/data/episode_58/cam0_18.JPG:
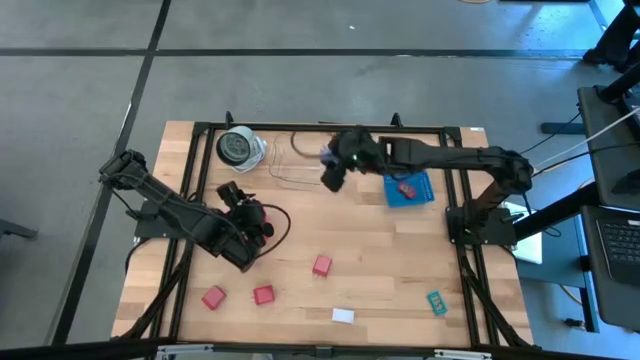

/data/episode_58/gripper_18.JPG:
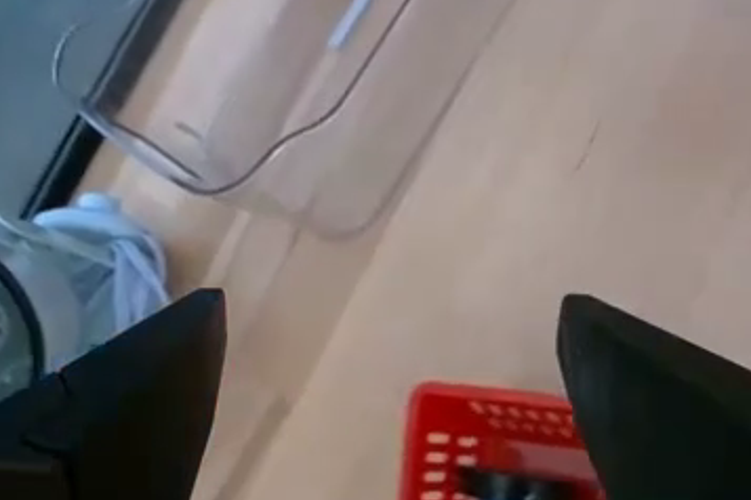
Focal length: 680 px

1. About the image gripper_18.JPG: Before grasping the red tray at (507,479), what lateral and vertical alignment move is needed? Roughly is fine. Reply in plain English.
It needs 5 cm to the right and 12 cm down.
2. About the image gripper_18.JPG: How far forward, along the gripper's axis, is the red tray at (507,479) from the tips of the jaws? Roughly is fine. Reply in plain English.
About 10 cm along the axis.
